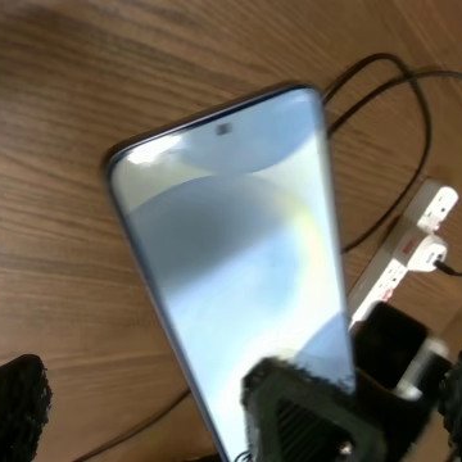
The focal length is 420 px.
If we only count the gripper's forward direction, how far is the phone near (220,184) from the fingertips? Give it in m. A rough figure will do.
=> That'd be 0.05 metres.
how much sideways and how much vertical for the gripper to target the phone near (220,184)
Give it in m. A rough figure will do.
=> Approximately 0.01 metres to the left and 0.03 metres up.
